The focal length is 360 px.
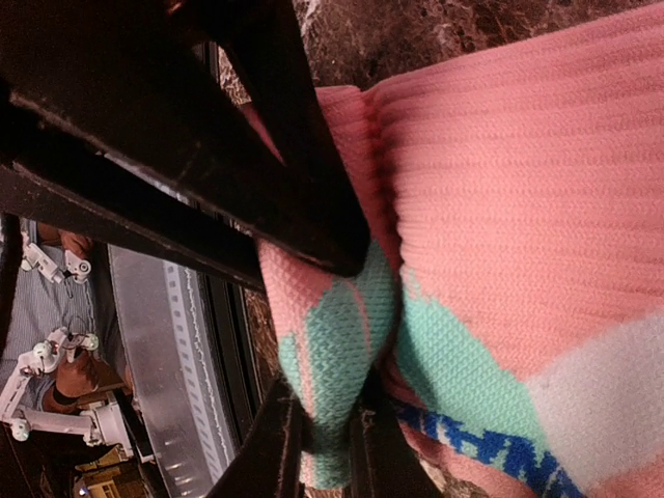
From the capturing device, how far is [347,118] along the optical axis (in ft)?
0.265

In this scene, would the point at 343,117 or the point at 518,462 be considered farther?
the point at 343,117

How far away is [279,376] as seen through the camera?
0.069 meters

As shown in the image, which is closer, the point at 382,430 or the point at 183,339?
the point at 382,430

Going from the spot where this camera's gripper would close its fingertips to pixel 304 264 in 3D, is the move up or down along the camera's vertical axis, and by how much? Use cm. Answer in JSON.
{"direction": "up", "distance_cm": 2.7}

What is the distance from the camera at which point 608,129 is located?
0.044 m

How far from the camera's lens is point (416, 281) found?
74 millimetres

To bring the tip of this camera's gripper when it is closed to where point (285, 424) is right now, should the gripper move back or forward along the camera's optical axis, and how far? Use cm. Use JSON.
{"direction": "back", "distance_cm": 2.7}

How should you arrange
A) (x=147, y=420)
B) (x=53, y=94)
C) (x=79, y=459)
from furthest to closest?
(x=79, y=459), (x=147, y=420), (x=53, y=94)

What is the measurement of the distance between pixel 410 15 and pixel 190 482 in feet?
1.516

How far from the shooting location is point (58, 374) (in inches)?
29.51

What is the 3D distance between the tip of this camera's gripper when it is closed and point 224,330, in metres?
0.123

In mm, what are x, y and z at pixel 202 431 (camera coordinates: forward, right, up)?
(247, -94, -144)

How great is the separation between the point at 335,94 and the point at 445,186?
0.124 feet

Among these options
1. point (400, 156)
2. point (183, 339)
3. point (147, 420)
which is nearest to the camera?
point (400, 156)

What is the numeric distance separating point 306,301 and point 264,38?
0.055 meters

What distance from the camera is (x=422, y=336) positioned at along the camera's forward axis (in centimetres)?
7.2

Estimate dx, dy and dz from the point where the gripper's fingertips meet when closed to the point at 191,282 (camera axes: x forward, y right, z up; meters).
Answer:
(0.134, -0.083, 0.009)

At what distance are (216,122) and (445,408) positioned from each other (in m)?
0.070

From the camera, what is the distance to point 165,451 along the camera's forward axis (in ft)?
1.396

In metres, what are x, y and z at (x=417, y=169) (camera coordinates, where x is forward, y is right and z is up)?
(0.072, 0.020, 0.017)

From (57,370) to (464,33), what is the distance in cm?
109.0

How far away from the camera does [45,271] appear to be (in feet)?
2.355

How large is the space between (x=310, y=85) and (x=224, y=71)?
0.402ft

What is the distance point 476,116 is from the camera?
0.203 feet

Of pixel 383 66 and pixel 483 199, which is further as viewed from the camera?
pixel 383 66

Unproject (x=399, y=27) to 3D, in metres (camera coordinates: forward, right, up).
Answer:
(0.085, 0.022, 0.062)
